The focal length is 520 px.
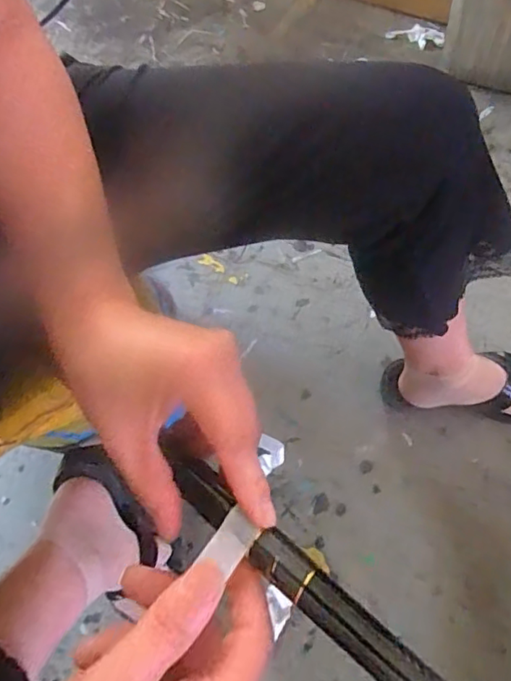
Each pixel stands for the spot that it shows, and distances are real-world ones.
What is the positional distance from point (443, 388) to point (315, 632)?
316 millimetres

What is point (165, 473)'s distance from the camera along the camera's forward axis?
28.8 cm

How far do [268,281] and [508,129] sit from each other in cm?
49.1

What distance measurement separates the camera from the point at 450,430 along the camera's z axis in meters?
0.70

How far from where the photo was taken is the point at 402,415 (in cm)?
72.4

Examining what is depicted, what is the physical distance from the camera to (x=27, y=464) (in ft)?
2.66

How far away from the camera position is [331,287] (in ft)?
2.59

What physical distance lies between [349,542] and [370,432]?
13.0 centimetres

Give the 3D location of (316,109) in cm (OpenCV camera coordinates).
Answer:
(4.4, -16.6, 34.6)

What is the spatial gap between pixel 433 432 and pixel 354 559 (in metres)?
0.18

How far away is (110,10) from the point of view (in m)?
1.03

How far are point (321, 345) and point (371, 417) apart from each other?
0.400 ft

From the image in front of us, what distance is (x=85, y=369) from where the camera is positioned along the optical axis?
29.0cm

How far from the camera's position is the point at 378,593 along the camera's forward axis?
0.69 meters

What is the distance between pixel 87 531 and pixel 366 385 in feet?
1.21

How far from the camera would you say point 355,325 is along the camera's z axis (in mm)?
768

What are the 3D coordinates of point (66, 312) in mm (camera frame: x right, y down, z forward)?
(-98, -19, 300)

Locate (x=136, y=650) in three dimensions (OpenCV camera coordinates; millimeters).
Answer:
(-41, 112, 240)

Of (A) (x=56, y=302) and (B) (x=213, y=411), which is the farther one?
(A) (x=56, y=302)
